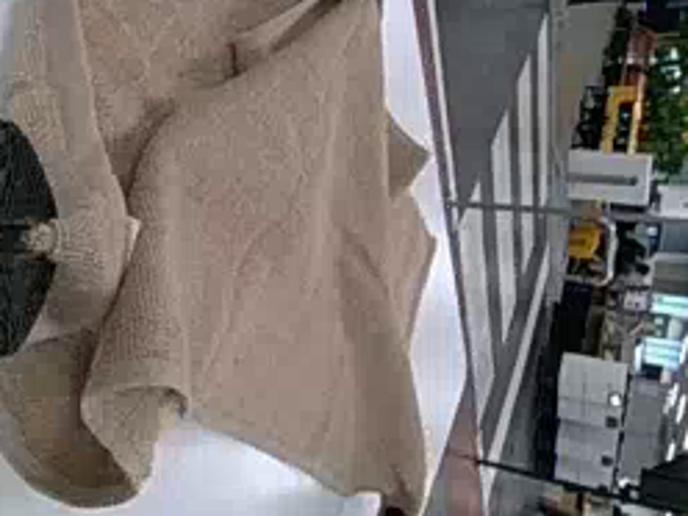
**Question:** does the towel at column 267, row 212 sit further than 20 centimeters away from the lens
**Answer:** yes

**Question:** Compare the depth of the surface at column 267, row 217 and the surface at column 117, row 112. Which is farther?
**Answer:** the surface at column 267, row 217

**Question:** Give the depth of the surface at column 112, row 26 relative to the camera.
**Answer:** 24.0 centimeters

